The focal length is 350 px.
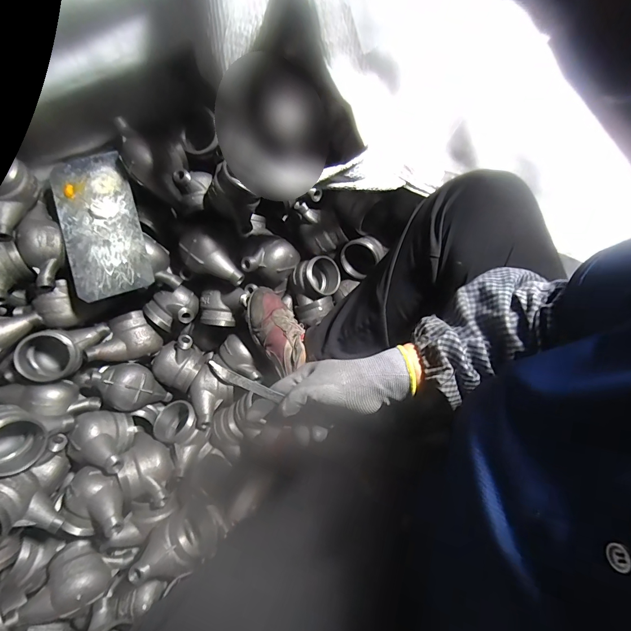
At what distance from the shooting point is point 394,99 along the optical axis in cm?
54.1

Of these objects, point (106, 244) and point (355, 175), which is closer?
point (355, 175)

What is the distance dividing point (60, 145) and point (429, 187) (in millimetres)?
597

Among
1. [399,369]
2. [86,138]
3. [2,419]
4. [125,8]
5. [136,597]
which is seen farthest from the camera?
[86,138]

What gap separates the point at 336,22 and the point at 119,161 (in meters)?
0.39

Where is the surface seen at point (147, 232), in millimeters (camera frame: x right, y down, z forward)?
(-284, -140, 597)

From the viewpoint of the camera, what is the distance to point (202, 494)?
0.61 metres

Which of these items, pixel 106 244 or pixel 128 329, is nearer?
pixel 106 244

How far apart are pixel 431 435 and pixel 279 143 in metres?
0.54

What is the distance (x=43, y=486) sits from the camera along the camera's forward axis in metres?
0.53

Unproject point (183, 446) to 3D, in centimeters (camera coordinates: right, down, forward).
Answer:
(-23.3, 23.0, 62.1)

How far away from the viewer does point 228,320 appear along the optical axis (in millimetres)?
646

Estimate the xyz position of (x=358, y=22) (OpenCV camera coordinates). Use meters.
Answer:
(0.062, -0.429, 0.516)

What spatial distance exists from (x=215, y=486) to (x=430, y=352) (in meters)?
0.47

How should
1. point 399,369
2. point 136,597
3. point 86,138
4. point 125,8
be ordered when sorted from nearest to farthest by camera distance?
point 399,369, point 125,8, point 136,597, point 86,138

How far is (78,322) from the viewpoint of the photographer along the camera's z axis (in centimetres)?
59.6

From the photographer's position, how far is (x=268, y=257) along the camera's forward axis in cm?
61.4

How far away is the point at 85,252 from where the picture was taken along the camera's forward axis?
1.824 ft

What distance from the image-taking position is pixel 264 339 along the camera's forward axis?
1.940ft

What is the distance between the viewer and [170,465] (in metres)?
0.59

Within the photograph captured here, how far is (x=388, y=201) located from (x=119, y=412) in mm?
595

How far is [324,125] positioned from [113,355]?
0.51 meters

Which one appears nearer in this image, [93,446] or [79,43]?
[79,43]
